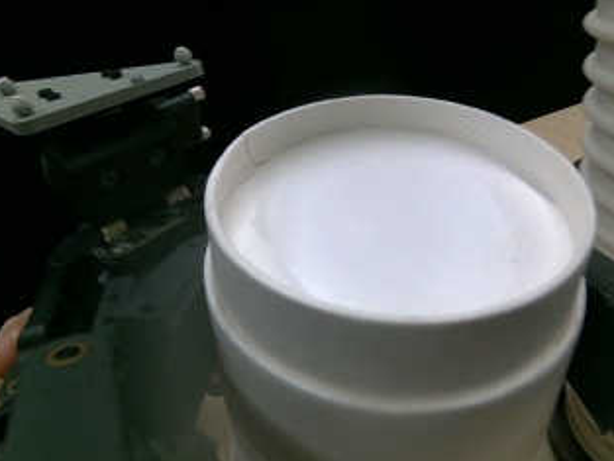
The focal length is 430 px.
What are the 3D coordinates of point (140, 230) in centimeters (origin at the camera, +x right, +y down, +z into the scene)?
(-6.3, 0.0, 16.8)

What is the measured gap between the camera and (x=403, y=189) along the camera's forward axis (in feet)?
0.26

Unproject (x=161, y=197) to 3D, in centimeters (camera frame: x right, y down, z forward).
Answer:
(-5.8, -1.3, 17.6)

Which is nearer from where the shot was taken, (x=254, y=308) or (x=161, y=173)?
(x=254, y=308)

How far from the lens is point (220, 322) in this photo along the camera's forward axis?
69 mm

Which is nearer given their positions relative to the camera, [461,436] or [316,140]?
[461,436]

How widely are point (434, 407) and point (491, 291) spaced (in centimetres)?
1.9

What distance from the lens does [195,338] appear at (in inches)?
2.97

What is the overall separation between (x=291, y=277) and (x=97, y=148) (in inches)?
4.56

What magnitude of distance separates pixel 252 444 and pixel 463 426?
0.04 meters

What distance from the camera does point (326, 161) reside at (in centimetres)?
8.6

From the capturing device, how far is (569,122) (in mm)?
502

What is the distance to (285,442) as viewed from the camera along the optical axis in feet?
0.23

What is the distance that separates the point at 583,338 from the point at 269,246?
6.2 cm

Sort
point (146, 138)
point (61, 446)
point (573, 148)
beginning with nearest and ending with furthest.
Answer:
point (61, 446) → point (146, 138) → point (573, 148)

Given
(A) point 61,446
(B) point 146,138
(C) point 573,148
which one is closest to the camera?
(A) point 61,446

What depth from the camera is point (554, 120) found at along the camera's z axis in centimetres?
51.8

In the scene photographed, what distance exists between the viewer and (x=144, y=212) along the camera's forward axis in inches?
6.83

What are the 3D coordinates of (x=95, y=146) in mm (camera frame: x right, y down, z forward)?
(-72, -29, 152)

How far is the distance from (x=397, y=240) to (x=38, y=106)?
0.13m

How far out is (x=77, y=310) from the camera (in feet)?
0.49

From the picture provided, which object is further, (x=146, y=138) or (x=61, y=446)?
(x=146, y=138)

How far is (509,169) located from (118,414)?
3.05 inches
